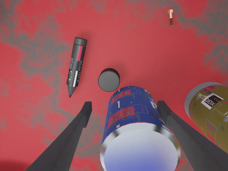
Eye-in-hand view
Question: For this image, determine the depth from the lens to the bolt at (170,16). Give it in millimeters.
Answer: 191 millimetres.

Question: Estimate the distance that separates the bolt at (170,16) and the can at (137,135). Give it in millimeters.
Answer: 157 millimetres.

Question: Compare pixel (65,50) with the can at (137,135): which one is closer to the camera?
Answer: The can at (137,135).

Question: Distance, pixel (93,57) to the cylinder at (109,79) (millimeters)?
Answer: 42 millimetres.

